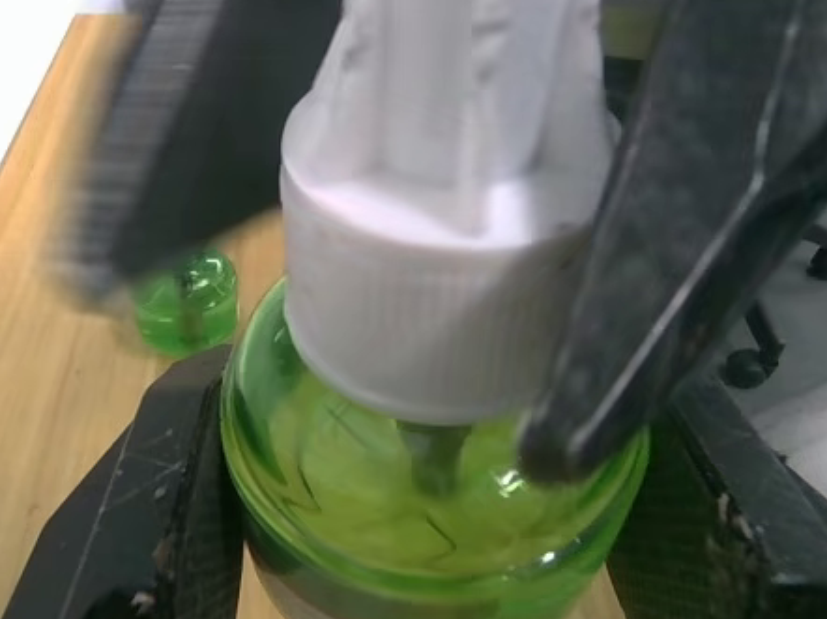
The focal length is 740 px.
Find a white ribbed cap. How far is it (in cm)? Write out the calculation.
Position in the image: (446, 154)
Edge pixels: (286, 131), (608, 139)
Span in the image = √((608 - 286)² + (139 - 131)²) = 322 px
True span ≈ 2.4 cm
Distance = focal length × true span / span in the image = 740 × 2.4 / 322 = 5.5 cm
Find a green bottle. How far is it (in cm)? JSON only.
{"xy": [408, 550], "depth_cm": 6.2}
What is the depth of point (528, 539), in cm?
6.3
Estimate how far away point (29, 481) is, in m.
0.290
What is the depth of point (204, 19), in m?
0.060
